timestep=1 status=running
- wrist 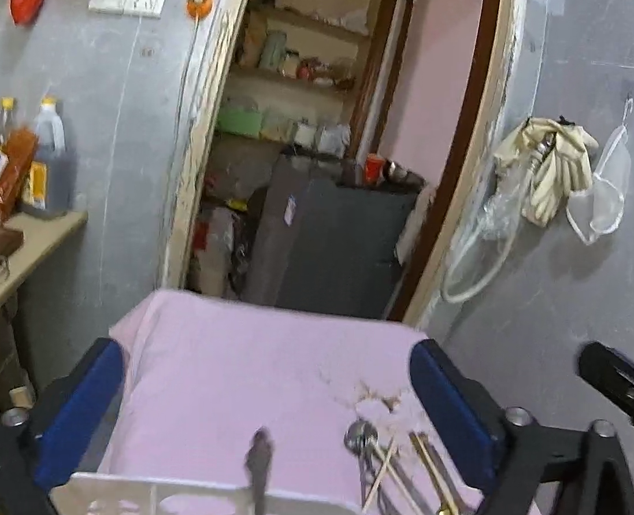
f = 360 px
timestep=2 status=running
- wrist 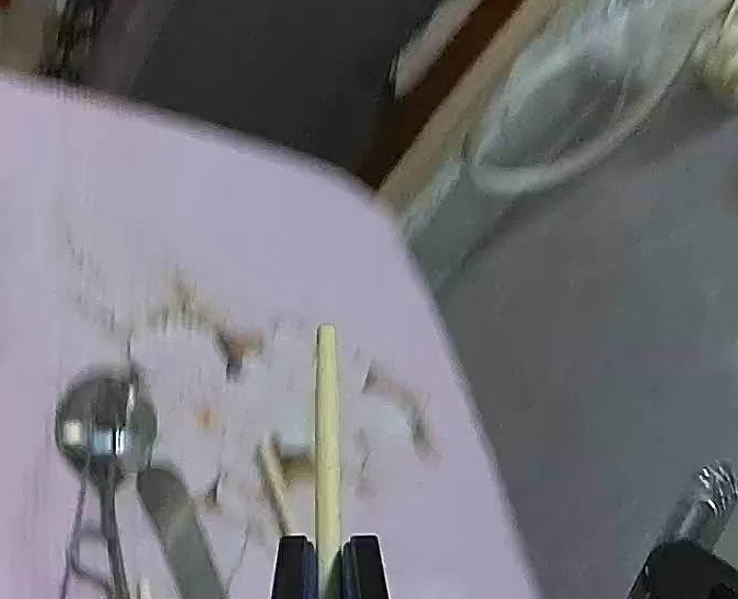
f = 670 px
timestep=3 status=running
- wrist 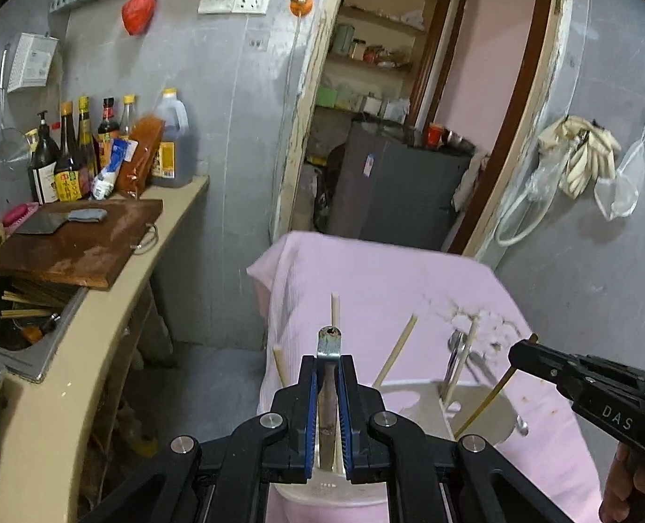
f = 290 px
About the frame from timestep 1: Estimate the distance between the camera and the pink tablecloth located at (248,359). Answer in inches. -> Approximately 17.8 inches
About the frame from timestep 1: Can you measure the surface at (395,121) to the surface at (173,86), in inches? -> Approximately 53.3 inches
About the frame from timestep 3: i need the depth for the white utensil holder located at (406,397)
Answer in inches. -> Approximately 7.8 inches
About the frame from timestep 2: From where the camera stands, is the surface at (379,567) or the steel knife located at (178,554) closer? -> The surface at (379,567)
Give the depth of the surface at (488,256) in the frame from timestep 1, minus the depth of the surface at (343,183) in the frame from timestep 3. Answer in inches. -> -24.3 inches
